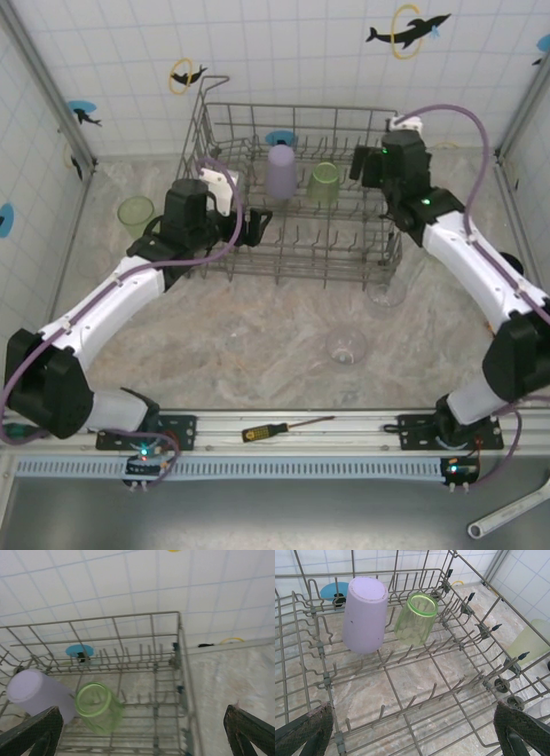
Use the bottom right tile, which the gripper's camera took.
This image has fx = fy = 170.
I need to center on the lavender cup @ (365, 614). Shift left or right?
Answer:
Going by the photo, left.
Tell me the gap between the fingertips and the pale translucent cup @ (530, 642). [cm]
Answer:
Approximately 43.3 cm.
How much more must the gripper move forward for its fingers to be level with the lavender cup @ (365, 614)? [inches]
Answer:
7.6 in or so.
